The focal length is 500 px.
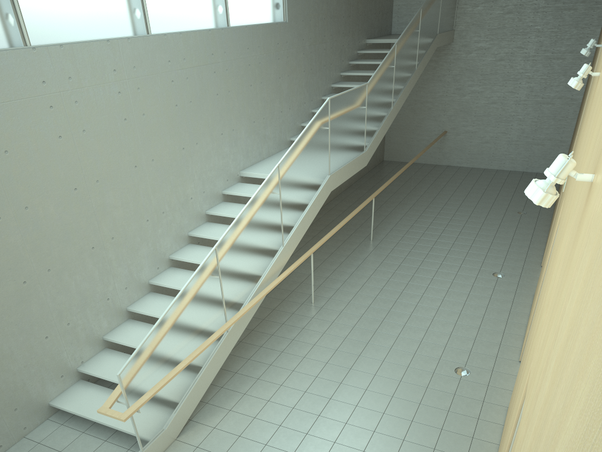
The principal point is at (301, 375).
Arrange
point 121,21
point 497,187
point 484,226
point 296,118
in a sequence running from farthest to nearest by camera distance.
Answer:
point 497,187
point 484,226
point 296,118
point 121,21

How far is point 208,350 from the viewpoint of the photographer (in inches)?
219

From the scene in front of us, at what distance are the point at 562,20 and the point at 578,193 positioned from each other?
1172 centimetres

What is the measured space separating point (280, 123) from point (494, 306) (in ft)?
16.0

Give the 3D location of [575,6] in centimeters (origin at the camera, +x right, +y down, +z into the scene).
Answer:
(594, -797, 1080)

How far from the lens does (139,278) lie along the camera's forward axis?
21.3 ft

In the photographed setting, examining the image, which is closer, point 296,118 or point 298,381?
point 298,381

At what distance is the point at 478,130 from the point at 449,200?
3.07 m

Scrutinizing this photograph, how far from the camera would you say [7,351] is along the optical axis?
16.5ft

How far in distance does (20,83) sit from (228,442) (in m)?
3.87

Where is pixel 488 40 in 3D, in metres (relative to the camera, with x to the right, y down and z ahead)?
(4.42, -7.90, 11.78)

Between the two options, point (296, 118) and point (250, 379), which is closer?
point (250, 379)

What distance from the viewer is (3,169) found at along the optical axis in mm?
4578

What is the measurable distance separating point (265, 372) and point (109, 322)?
2034 mm

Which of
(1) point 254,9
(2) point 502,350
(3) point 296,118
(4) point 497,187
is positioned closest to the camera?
(2) point 502,350

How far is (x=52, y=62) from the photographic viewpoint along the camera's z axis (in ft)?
15.6

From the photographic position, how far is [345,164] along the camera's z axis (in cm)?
785

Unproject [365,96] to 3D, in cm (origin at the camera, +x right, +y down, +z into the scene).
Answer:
(104, -444, 796)

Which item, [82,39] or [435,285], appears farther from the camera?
[435,285]

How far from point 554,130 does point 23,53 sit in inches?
473

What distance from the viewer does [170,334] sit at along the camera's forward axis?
4875mm

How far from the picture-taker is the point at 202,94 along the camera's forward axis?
676cm

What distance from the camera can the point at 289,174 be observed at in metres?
6.29
